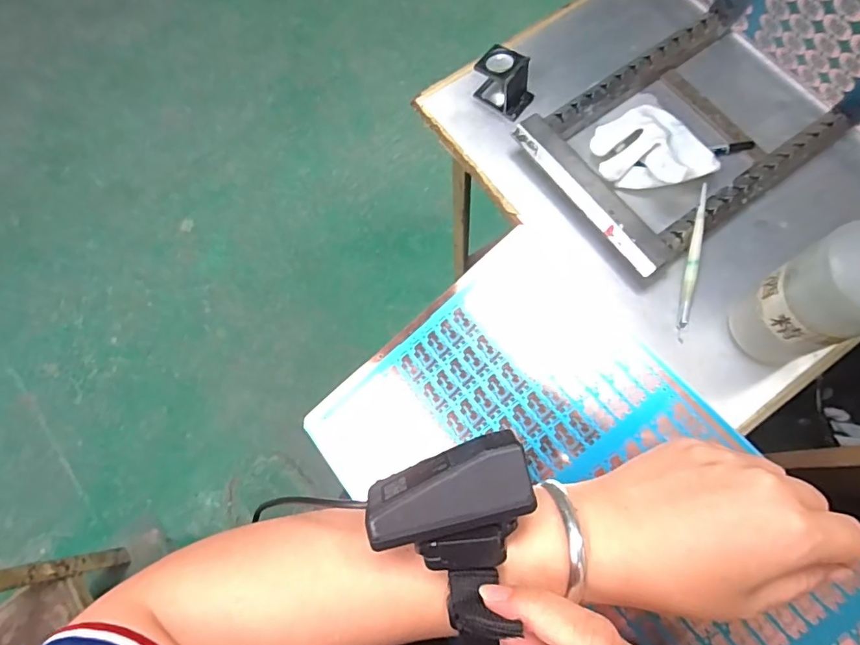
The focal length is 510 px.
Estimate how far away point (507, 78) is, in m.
0.519
